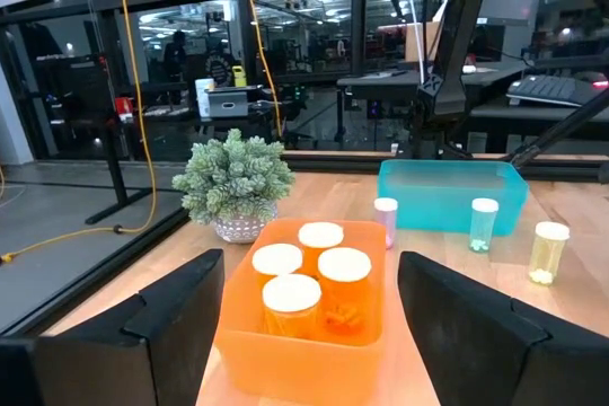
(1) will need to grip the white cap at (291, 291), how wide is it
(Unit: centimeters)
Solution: 4.5 centimeters
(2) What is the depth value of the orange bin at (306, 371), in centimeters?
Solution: 25.1 centimeters
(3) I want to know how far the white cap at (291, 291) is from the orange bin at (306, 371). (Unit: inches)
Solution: 2.4 inches
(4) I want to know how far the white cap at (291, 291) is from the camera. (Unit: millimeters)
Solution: 286 millimeters
